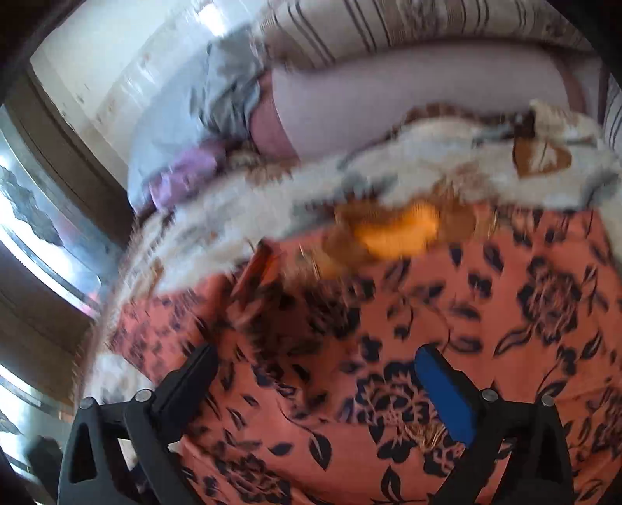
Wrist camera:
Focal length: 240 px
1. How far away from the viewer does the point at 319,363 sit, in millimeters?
182 millimeters
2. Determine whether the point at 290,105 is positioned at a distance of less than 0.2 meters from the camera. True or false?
false
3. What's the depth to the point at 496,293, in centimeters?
15.0 centimeters
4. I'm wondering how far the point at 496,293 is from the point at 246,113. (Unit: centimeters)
53.9 centimeters
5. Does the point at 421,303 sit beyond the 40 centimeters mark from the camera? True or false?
false
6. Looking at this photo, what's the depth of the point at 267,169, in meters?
0.442 meters
